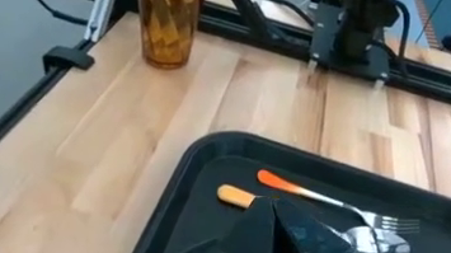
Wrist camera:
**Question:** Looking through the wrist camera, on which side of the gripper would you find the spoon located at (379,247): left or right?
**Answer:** Right.

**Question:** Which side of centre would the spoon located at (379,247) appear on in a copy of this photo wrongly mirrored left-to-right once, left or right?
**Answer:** Left.

